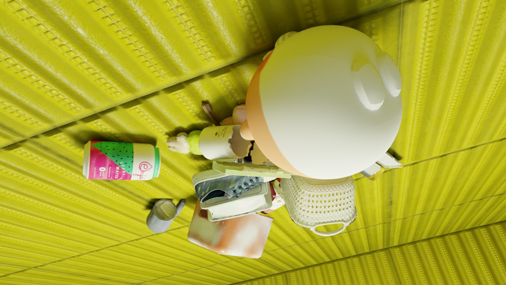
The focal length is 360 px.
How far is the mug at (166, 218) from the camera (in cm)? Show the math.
Opposite edges: (149, 229), (185, 200)
Real span ≈ 15.7 cm
Apparent span = sqrt((185 - 149)^2 + (229 - 200)^2) = 46 px
Distance = focal length * real span / apparent span = 360 * 15.7 / 46 = 122.9 cm
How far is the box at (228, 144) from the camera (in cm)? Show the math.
Opposite edges: (198, 145), (252, 143)
Real span ≈ 11.8 cm
Apparent span = sqrt((252 - 198)^2 + (145 - 143)^2) = 54 px
Distance = focal length * real span / apparent span = 360 * 11.8 / 54 = 78.7 cm
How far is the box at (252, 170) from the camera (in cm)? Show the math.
Opposite edges: (212, 166), (292, 174)
Real span ≈ 18.1 cm
Apparent span = sqrt((292 - 212)^2 + (174 - 166)^2) = 80 px
Distance = focal length * real span / apparent span = 360 * 18.1 / 80 = 81.5 cm
